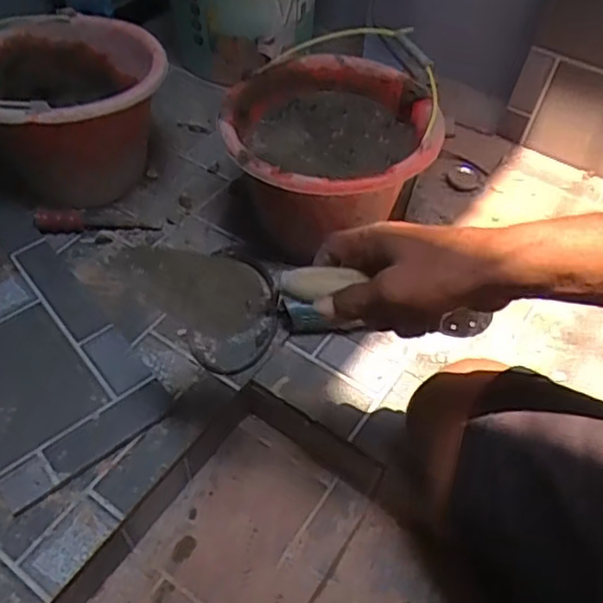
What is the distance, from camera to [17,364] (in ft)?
2.495

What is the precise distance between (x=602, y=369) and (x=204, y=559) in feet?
1.796

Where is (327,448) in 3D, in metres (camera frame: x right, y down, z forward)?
(0.031, 0.179, 0.747)

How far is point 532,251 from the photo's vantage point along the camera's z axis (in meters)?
0.383

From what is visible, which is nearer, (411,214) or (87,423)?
(87,423)

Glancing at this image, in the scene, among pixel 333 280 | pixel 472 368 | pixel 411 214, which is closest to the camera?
pixel 333 280

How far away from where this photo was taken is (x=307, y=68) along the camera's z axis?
90.2 cm

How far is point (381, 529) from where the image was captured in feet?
2.379

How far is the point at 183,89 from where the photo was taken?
43.64 inches

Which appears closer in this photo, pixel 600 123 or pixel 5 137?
pixel 5 137

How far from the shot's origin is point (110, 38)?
3.165 ft

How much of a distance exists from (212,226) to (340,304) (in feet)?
1.711

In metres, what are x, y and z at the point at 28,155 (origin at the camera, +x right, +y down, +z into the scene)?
(-0.392, -0.211, 0.869)

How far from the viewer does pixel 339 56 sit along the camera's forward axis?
2.938 ft

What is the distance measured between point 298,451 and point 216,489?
111 mm

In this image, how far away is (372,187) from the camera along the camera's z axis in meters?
0.725

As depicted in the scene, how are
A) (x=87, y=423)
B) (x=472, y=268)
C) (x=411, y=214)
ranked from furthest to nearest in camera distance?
(x=411, y=214)
(x=87, y=423)
(x=472, y=268)

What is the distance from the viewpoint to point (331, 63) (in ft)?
2.965

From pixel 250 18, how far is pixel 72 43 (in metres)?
0.305

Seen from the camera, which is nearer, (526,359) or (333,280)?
(333,280)

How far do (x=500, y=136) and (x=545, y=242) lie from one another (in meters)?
0.798

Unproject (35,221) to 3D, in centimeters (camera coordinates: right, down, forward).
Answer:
(-39.0, -11.7, 88.7)

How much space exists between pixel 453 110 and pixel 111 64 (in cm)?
57.9
